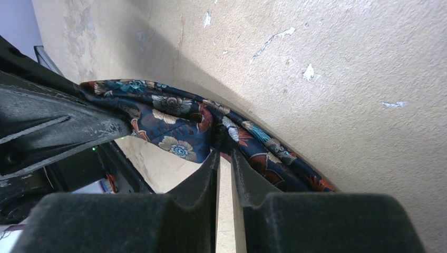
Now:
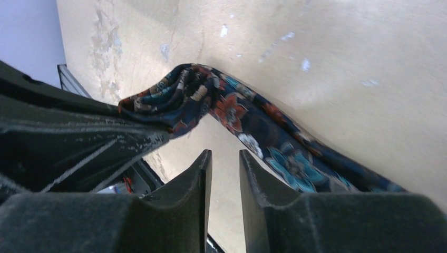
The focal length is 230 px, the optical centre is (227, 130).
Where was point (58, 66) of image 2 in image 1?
[35, 47]
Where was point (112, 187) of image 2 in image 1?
[97, 182]
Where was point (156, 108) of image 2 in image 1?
moved
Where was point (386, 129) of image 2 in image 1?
[410, 166]
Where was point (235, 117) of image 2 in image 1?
moved
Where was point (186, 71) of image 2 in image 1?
moved
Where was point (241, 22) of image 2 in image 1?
[227, 10]
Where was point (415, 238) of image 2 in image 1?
on the gripper
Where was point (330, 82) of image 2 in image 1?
[340, 97]
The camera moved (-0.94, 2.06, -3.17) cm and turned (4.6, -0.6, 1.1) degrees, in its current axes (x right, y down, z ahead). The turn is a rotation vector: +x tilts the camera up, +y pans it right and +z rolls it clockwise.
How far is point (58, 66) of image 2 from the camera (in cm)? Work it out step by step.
Same point in image 1: (35, 47)
Lens distortion: small
Corrected for the turn = (35, 47) rotated by (-4.6, 0.6, -1.1) degrees = (42, 71)
Disparity in x = 42 − 58 = -16 px
Pixels from centre = 42 − 227 = -185 px
Depth = (focal length × move right − pixels from centre × move ahead) / disparity = (230 × (-0.94) − (-185) × (-3.17)) / (-16) = (-216.2 − 586.45) / (-16) = -802.65 / (-16) = 50.2 cm
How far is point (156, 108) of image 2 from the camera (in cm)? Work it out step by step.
Same point in image 1: it moved, so can't triangulate
Depth ≈ 15.1 cm
